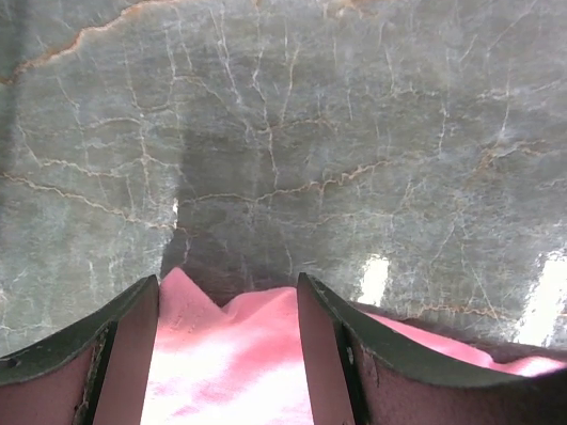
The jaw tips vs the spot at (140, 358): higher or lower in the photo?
higher
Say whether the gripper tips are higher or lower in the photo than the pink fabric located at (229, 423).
higher
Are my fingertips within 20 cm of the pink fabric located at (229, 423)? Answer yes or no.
yes
